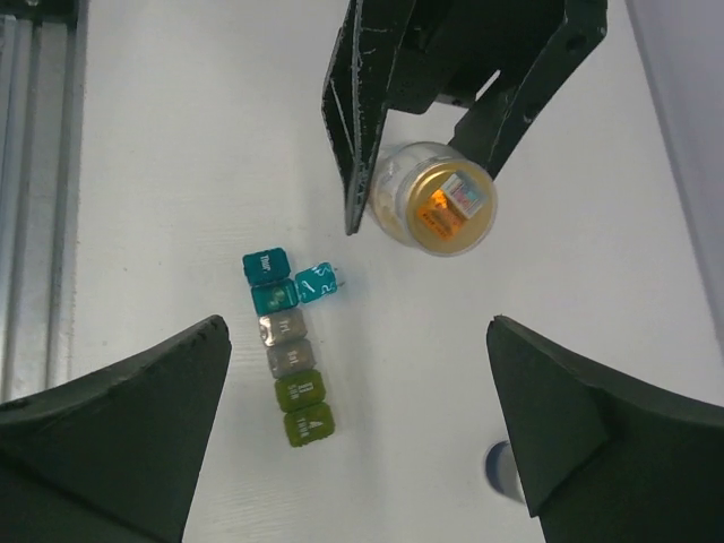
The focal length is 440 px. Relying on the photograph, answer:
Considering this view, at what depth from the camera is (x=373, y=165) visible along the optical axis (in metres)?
0.21

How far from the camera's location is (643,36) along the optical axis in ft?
2.11

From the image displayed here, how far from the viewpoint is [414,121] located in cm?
50.2

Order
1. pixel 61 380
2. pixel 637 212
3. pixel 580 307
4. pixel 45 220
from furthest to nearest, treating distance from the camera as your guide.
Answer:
pixel 637 212
pixel 580 307
pixel 45 220
pixel 61 380

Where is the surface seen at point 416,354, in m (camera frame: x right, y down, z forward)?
(0.053, 0.079, 0.436)

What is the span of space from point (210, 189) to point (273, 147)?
78 mm

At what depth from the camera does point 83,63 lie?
427 mm

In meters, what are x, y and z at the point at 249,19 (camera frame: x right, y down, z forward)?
(-0.126, -0.282, 0.482)

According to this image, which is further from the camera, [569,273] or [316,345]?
[569,273]

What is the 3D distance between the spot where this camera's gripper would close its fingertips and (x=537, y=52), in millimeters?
137

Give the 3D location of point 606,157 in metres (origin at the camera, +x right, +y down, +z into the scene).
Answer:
(0.313, -0.150, 0.561)

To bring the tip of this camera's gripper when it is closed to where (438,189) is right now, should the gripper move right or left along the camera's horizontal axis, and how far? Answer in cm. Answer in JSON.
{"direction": "right", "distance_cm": 3.0}

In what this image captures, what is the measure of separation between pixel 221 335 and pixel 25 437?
0.268 ft

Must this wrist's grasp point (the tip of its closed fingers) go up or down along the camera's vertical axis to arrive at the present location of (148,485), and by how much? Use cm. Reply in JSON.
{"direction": "down", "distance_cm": 2.8}

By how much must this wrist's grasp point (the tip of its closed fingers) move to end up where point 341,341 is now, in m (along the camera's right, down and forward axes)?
(-0.020, 0.046, 0.272)

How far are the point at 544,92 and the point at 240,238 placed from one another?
0.31 meters

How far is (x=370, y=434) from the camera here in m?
0.41

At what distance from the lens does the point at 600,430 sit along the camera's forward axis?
0.08m

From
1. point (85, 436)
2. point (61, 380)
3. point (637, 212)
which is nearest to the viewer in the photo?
point (85, 436)

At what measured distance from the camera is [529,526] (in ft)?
1.38

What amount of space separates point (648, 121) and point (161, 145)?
0.62 m

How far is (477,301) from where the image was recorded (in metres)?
0.47

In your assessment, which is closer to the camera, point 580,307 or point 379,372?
point 379,372

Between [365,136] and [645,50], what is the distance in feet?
2.16

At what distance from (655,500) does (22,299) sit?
1.476ft

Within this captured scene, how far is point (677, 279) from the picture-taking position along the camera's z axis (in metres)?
0.54

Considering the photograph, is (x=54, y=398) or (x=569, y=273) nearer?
(x=54, y=398)
